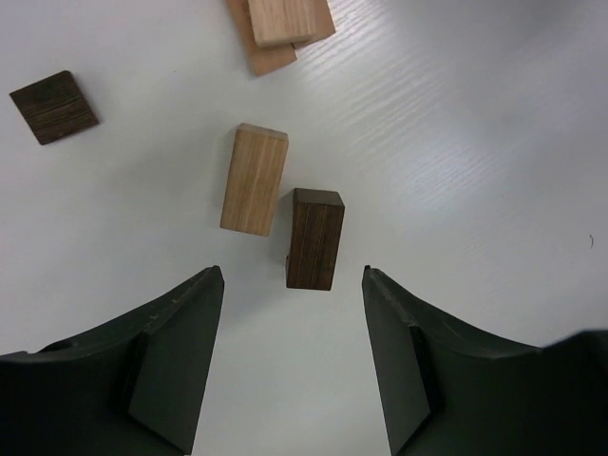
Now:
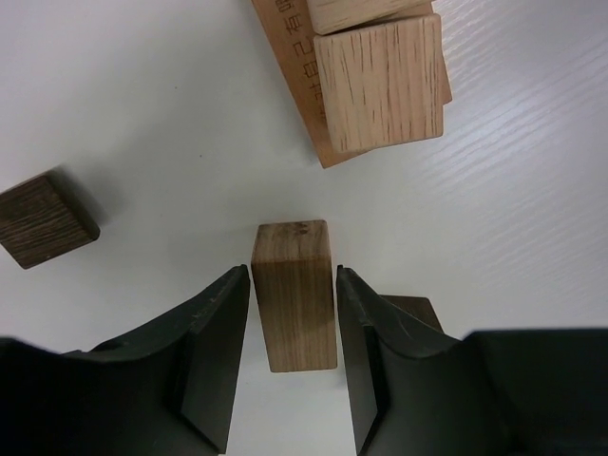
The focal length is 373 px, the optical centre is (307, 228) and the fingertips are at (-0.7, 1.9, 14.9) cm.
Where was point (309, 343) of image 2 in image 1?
[255, 207]
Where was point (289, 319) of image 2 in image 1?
[248, 180]
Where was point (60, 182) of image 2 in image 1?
[75, 79]
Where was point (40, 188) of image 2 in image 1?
[62, 79]
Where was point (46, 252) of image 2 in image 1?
[59, 130]
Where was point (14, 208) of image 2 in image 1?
[41, 94]
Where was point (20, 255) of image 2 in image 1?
[39, 132]
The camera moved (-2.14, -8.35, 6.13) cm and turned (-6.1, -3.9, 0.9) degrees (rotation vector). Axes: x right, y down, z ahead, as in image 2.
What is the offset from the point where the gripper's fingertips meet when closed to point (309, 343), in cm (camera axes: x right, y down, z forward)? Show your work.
Same point in image 1: (255, 207)
Lens distortion: small
Without the rotation = (255, 207) rotated by (6.1, 3.9, -0.9) degrees = (280, 168)
Shift in y = 168 - 343 = -175 px
Pixels from centre = 168 - 228 = -60 px
Depth = (focal length * move down - pixels from centre * move ahead) / shift = (373 * (-8.35) - (-60) * 6.13) / (-175) = (-3114.55 - (-367.8)) / (-175) = -2746.75 / (-175) = 15.7 cm
Right of the camera = (x - centre x) * depth / focal length = (309 - 307) * 15.7 / 373 = 0.1 cm
Down from the camera = (y - centre y) * depth / focal length = (343 - 228) * 15.7 / 373 = 4.8 cm
From the fingertips = (right, down, depth) - fingertips = (0.1, 4.8, 15.7) - (-0.7, 1.9, 14.9) = (0.8, 2.9, 0.8) cm
Is that point where the fingertips would close? no
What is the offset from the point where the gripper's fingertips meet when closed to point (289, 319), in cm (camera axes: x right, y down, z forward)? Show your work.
Same point in image 1: (248, 180)
Lens distortion: small
Without the rotation = (248, 180) rotated by (6.1, 3.9, -0.9) degrees = (272, 140)
Shift in y = 140 - 319 = -179 px
Pixels from centre = 140 - 228 = -88 px
Depth = (focal length * move down - pixels from centre * move ahead) / shift = (373 * (-8.35) - (-88) * 6.13) / (-179) = (-3114.55 - (-539.44)) / (-179) = -2575.11 / (-179) = 14.4 cm
Right of the camera = (x - centre x) * depth / focal length = (289 - 307) * 14.4 / 373 = -0.7 cm
Down from the camera = (y - centre y) * depth / focal length = (319 - 228) * 14.4 / 373 = 3.5 cm
From the fingertips = (right, down, depth) - fingertips = (-0.7, 3.5, 14.4) - (-0.7, 1.9, 14.9) = (0.0, 1.6, -0.5) cm
Is that point where the fingertips would close? yes
